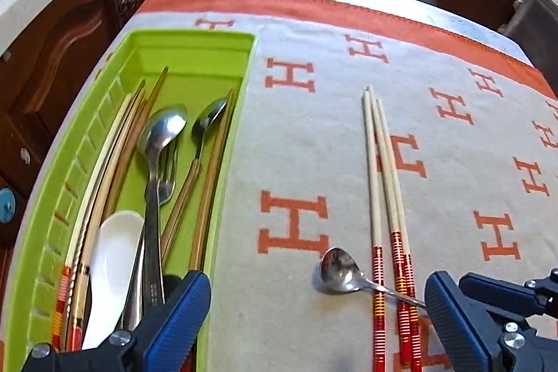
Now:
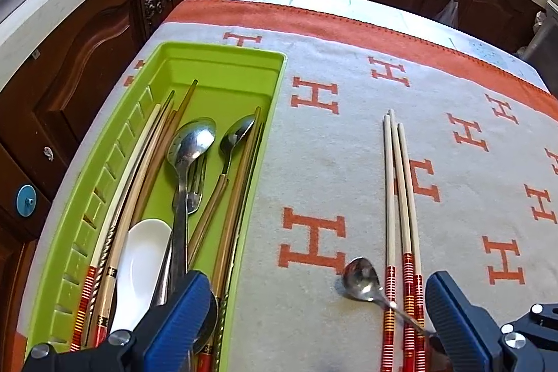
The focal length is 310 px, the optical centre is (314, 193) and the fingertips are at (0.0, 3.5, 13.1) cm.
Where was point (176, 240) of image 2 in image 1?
[149, 231]
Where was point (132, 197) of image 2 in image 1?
[104, 189]
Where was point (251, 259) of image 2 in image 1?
[229, 247]
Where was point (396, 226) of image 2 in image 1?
[382, 204]
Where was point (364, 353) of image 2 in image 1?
[354, 341]
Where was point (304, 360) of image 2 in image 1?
[293, 351]
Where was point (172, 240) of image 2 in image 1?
[145, 232]
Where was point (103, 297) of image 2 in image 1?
[77, 296]
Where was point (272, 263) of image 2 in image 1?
[251, 250]
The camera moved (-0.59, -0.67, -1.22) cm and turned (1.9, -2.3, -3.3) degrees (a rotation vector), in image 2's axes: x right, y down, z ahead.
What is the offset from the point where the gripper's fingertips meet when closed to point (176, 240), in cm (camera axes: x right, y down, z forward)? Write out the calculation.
Same point in image 1: (149, 231)
Lens distortion: too large to triangulate
Estimated depth ≈ 18.1 cm
Right of the camera ≈ -8.7 cm
Down from the camera ≈ 2.9 cm
From the fingertips = (right, down, depth) - fingertips = (-8.7, 2.9, 18.1) - (0.0, 3.5, 13.1) = (-8.7, -0.6, 5.0) cm
If I closed now, would that point be between the fingertips? no
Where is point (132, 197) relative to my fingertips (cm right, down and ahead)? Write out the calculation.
Same point in image 1: (104, 189)
Lens distortion: too large to triangulate
Estimated depth ≈ 19.1 cm
Right of the camera ≈ -12.7 cm
Down from the camera ≈ 0.2 cm
From the fingertips = (right, down, depth) - fingertips = (-12.7, 0.2, 19.1) - (0.0, 3.5, 13.1) = (-12.7, -3.3, 6.0) cm
If I closed now, would that point be between the fingertips? no
